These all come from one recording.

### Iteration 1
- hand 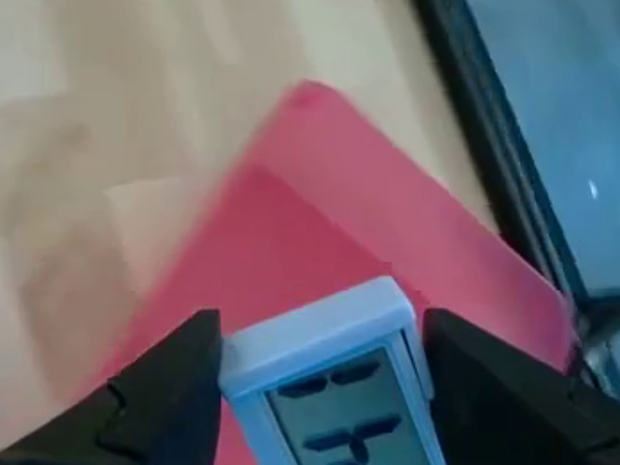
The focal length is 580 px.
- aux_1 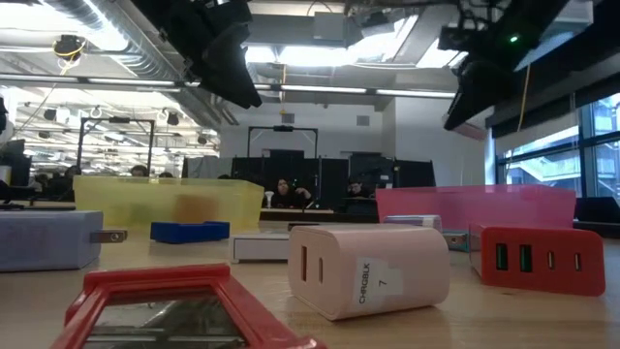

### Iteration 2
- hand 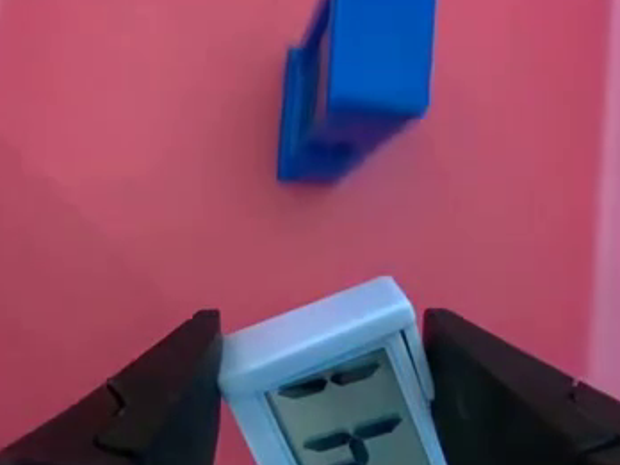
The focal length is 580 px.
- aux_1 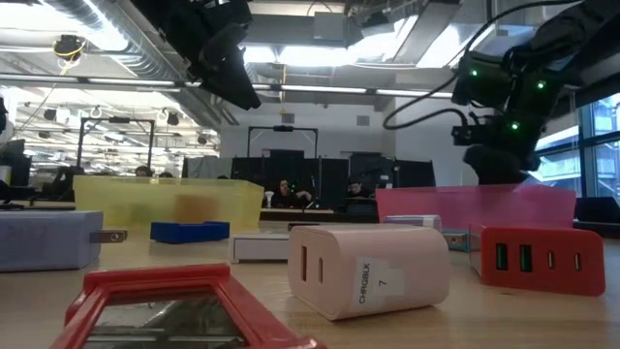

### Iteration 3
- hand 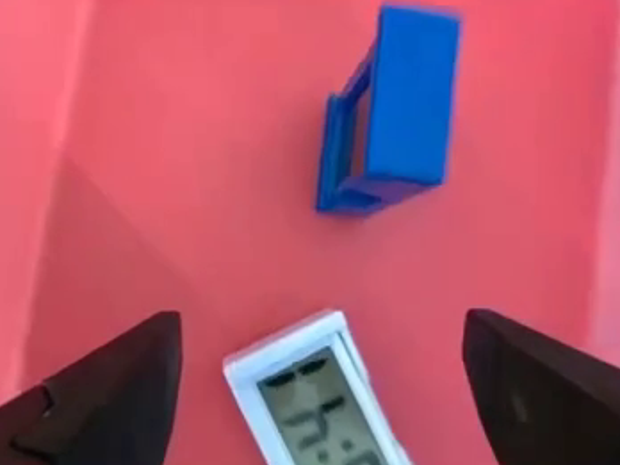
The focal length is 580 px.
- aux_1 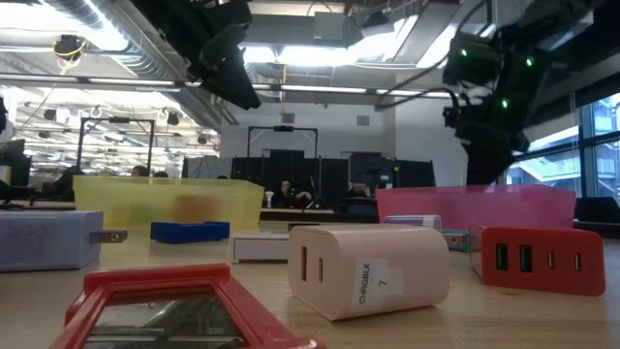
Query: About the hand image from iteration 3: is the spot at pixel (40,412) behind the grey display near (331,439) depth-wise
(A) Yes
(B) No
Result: B
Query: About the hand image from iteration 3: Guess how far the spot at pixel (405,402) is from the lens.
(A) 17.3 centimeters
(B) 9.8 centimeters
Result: A
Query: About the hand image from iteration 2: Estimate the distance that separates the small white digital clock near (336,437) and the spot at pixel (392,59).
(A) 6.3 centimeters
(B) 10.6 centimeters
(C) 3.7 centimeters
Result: A
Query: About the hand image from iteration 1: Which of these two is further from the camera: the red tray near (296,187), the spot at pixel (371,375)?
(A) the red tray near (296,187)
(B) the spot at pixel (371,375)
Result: A
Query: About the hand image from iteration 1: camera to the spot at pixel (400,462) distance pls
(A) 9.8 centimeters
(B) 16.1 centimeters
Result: A
